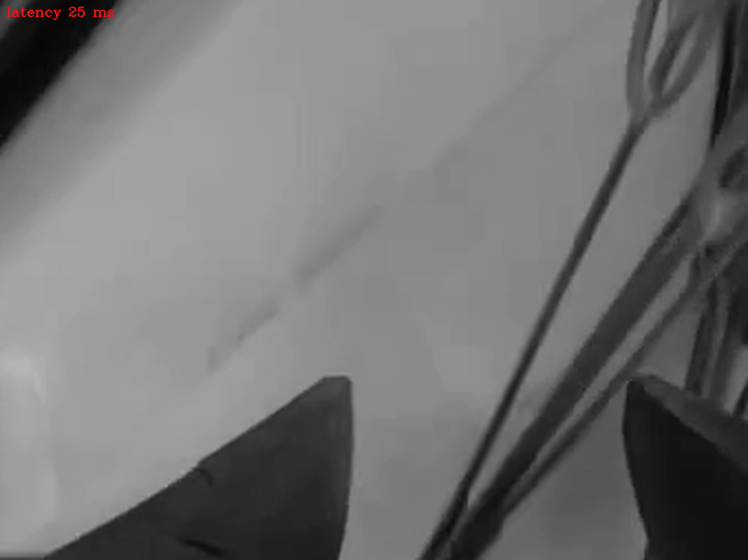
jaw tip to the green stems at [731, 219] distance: 0.047 m
